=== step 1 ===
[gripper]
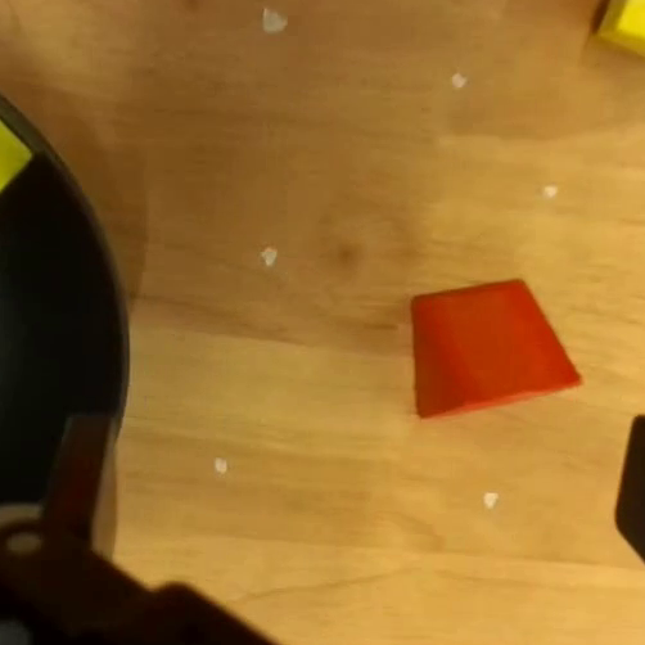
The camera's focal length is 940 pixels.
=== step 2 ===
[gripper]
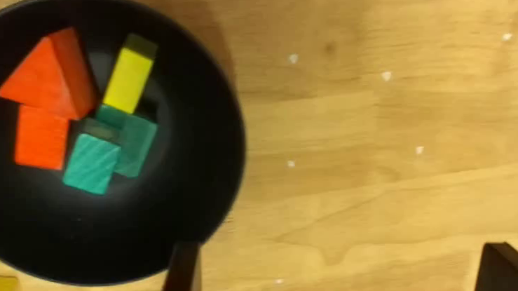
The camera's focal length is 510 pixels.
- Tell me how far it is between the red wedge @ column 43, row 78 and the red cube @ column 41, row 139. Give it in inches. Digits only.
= 1.5
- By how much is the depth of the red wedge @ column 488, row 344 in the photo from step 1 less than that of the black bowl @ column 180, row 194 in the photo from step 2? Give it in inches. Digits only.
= 1.9
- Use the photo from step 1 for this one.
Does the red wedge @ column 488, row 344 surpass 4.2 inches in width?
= nope
